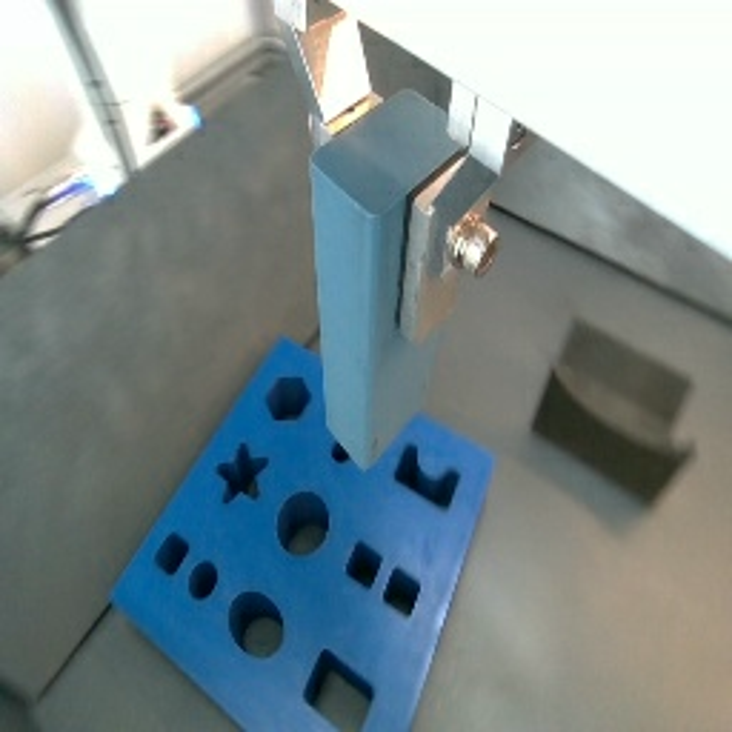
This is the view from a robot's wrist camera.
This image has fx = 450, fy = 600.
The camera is 15.4 inches above the work surface.
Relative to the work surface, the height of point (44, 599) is 1.4 inches.
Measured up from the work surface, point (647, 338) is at 0.0 inches.
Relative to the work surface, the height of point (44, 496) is 2.9 inches.
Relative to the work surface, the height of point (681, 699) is 0.0 inches.
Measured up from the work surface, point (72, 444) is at 3.2 inches.
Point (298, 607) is 1.9 inches above the work surface.
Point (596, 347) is 1.1 inches above the work surface.
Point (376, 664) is 1.9 inches above the work surface.
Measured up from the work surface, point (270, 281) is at 2.2 inches.
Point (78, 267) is 5.8 inches above the work surface.
